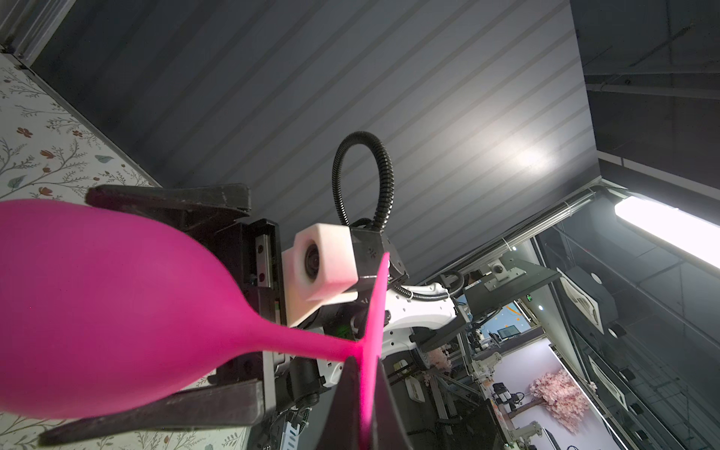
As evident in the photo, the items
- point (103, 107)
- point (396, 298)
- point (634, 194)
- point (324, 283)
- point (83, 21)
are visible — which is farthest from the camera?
point (634, 194)

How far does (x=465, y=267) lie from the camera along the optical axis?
2.604 feet

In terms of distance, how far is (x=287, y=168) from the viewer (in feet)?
2.08

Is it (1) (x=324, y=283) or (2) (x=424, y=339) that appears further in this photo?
(2) (x=424, y=339)

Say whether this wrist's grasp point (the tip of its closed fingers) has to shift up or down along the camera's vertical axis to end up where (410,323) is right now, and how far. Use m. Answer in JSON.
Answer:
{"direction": "down", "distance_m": 0.088}

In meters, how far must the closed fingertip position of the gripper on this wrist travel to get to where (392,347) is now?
0.42

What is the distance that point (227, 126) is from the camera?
0.58m

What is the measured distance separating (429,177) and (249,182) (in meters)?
0.47

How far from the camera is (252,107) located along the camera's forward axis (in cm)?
56.9

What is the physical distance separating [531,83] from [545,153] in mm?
176

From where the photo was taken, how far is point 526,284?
662mm

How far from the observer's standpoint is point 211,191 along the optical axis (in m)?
0.16

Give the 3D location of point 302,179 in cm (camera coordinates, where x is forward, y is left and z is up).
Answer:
(65.1, 14.9, 11.1)

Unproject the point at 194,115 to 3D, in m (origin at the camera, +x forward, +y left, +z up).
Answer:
(0.570, 0.375, 0.233)

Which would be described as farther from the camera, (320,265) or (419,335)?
(419,335)

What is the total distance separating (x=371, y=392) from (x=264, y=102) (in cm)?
61.8

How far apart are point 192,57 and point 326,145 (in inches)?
12.41

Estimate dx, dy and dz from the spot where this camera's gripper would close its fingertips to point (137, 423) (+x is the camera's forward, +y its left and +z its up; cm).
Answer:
(1.1, 9.3, -2.7)

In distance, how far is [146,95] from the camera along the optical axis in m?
0.55

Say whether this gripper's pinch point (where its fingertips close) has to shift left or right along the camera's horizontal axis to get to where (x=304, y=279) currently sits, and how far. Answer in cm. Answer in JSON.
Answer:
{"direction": "left", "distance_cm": 3.1}

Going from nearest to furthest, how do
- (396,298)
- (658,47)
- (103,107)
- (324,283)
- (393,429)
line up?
(393,429) < (324,283) < (396,298) < (103,107) < (658,47)

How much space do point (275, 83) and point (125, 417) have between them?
0.58 meters

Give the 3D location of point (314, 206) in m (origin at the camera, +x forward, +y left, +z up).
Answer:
(0.687, 0.125, 0.048)

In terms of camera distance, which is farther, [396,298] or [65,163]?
[65,163]

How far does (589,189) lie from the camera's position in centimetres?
70.6

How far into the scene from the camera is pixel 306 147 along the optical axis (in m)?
0.61

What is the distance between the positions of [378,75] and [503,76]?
0.936ft
